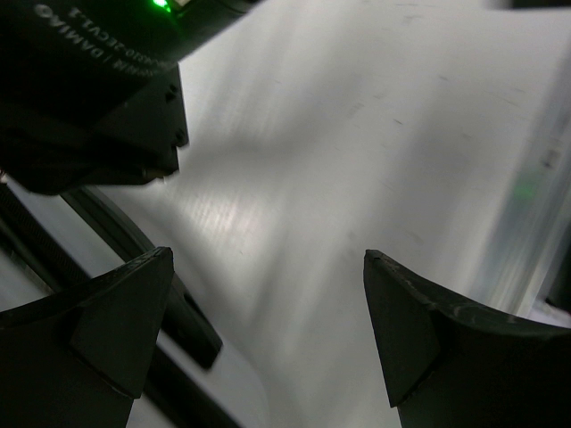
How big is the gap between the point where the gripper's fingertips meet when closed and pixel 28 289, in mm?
116

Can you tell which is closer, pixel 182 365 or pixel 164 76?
pixel 164 76

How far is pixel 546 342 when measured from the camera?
0.046 metres

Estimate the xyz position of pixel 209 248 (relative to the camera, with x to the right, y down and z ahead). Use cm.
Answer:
(-6.0, 2.5, 29.1)

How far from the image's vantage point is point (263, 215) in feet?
0.953

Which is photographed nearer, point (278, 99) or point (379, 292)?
point (379, 292)

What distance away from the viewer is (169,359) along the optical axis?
17.4 cm

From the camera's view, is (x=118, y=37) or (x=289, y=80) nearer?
(x=118, y=37)

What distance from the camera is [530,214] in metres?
0.286

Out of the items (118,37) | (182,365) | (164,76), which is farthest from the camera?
(182,365)

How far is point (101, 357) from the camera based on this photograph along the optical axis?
9.2cm

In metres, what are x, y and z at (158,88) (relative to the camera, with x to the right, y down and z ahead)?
(-0.041, -0.043, 0.116)

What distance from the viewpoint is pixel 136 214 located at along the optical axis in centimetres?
29.1

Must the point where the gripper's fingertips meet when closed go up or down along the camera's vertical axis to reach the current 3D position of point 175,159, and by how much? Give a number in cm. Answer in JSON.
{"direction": "up", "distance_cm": 3.8}

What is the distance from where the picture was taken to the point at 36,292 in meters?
0.164

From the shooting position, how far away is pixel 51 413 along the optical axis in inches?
2.99

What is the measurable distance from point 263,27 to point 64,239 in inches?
8.72

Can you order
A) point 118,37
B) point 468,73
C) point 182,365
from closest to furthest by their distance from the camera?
point 118,37, point 182,365, point 468,73

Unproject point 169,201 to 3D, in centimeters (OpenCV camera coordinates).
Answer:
(-9.2, -1.3, 29.0)

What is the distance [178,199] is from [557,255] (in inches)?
12.27

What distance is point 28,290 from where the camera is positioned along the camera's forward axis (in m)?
0.163

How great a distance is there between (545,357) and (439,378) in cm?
3.3

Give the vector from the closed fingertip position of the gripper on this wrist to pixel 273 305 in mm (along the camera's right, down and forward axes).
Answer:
(-1, 56, 143)

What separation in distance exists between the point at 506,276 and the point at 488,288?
0.017m

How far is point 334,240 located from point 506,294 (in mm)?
148

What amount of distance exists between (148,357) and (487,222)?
0.278 meters

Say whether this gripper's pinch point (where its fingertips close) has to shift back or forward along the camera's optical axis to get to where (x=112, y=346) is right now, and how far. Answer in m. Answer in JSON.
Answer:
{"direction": "back", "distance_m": 0.051}
